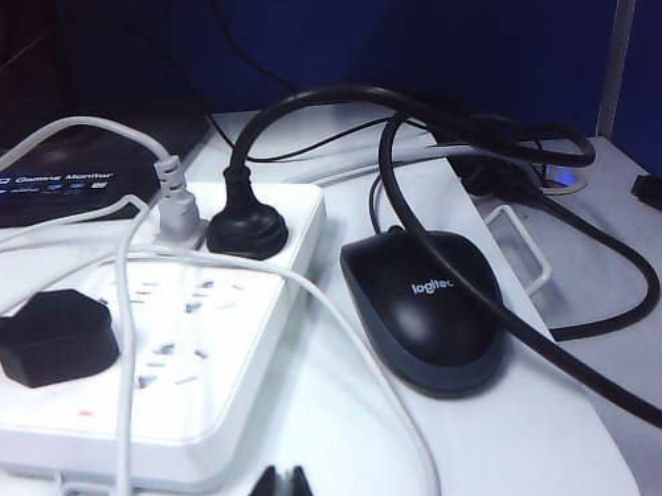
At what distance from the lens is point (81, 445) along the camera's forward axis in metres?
0.189

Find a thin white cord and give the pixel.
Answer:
(366, 349)

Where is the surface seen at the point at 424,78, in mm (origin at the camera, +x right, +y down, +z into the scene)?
(86, -155, 548)

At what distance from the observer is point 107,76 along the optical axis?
0.524 m

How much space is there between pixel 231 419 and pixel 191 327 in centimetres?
4.5

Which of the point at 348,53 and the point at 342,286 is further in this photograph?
the point at 348,53

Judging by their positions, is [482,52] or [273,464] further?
[482,52]

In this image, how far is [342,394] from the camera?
0.760ft

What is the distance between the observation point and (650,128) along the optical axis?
50.7cm

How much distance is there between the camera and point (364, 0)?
1.666 feet

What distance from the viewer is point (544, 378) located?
233 millimetres

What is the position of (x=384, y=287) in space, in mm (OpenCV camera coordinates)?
(21, 16, 238)

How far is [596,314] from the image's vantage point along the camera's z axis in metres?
0.365

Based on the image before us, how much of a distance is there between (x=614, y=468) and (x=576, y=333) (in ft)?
0.527

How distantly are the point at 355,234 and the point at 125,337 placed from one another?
0.152 metres

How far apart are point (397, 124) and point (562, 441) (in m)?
0.153

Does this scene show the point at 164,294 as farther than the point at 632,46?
No

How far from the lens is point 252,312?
233mm
